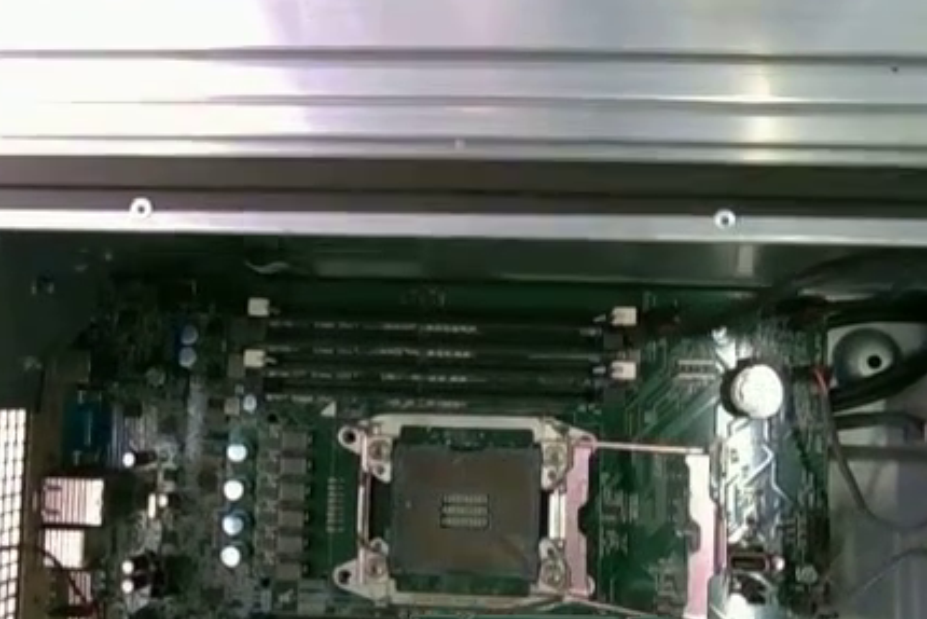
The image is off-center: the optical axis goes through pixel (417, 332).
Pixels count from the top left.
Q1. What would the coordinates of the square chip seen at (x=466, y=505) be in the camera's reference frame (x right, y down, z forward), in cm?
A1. 2.1, 6.9, 33.8

